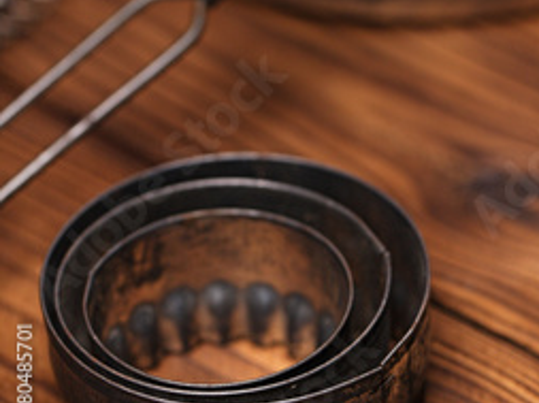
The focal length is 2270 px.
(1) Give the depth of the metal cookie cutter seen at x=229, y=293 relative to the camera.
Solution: around 0.464 m
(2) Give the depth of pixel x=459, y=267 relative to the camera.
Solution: around 0.481 m
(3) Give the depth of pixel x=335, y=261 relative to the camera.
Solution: around 0.447 m
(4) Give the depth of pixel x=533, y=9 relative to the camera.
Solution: around 0.544 m
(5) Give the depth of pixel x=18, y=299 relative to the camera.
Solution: around 0.470 m
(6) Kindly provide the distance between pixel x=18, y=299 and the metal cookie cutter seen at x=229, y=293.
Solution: around 0.044 m
